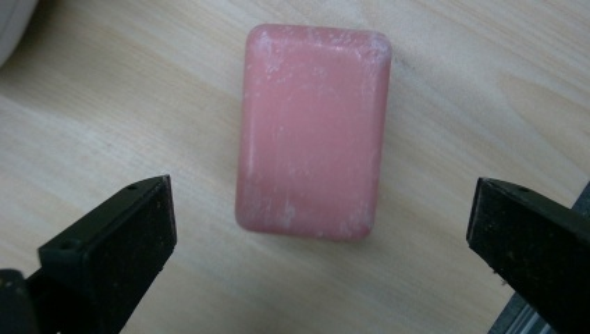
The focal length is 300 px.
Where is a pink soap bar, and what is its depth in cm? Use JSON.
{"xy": [316, 75], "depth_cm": 10.5}
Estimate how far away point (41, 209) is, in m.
0.15
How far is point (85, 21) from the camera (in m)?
0.14
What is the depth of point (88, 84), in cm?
14.0
